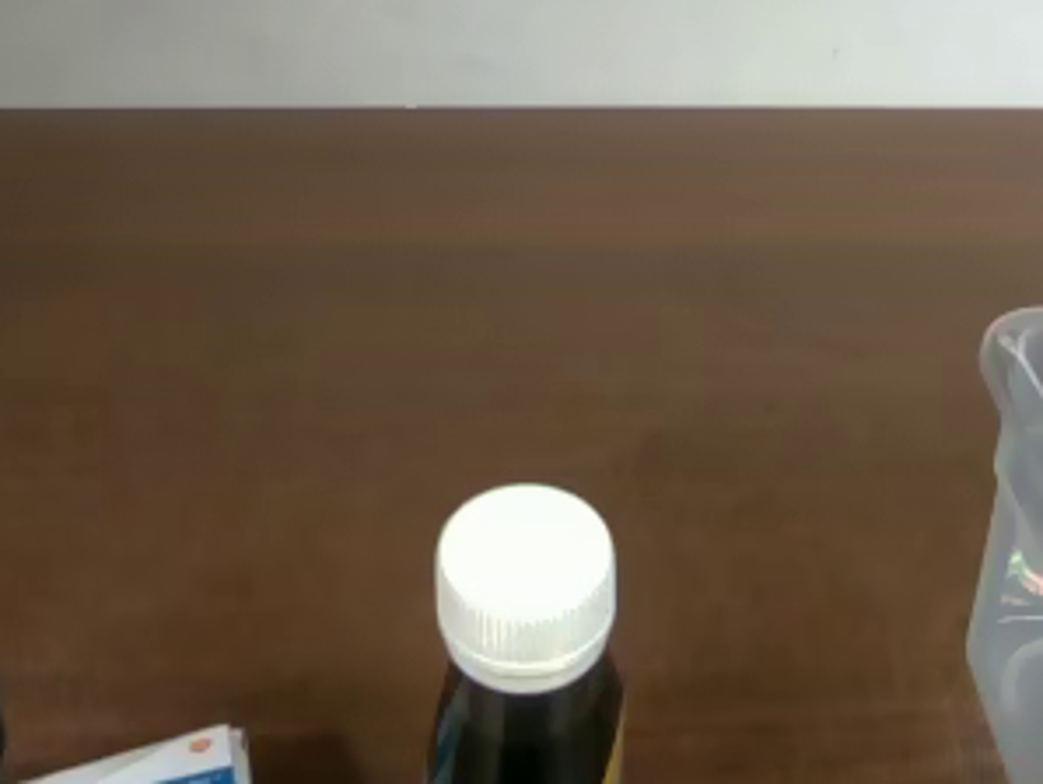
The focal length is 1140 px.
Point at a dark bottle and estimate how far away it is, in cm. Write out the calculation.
Position in the image: (523, 768)
Edge pixels: (442, 687), (621, 687)
Apparent span = 621 - 442 = 179 px
True span ≈ 3.0 cm
Depth = focal length × true span / apparent span = 1140 × 3.0 / 179 = 19.1 cm
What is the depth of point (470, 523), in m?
0.191
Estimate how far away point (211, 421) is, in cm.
39.4
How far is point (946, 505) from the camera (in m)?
0.355
